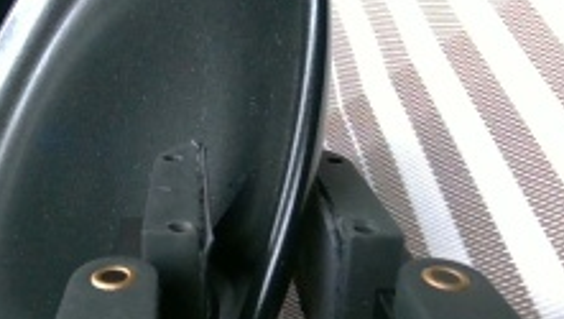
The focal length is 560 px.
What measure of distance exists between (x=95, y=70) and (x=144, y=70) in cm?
3.3

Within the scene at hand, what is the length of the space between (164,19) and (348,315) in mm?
136

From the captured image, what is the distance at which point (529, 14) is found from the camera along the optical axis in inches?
8.58

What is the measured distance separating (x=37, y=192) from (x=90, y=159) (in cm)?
3.4

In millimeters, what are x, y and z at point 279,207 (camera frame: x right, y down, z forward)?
(-1, 7, 81)

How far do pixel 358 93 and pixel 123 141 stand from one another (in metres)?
0.115

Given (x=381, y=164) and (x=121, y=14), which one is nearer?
(x=121, y=14)

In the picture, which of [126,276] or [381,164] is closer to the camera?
[126,276]

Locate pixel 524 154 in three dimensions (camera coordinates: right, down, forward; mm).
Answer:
(78, -2, 193)

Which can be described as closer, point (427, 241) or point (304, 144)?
point (304, 144)

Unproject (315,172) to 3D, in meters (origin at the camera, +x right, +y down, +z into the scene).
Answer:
(0.005, 0.002, 0.083)

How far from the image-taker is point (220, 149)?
0.137 meters

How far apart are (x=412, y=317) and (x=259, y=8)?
8.7 centimetres

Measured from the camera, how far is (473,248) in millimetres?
188

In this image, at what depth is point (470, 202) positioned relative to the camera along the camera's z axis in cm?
19.6

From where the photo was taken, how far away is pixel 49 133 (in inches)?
8.42

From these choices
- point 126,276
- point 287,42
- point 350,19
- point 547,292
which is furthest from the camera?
point 350,19

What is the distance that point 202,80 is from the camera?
6.33 inches

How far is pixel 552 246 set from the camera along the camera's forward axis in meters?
0.174

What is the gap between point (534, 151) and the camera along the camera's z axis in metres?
0.191

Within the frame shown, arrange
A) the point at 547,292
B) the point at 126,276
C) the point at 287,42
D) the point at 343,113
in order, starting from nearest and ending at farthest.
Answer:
the point at 126,276 < the point at 287,42 < the point at 547,292 < the point at 343,113

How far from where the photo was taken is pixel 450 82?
0.225 m

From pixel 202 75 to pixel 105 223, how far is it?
0.190ft
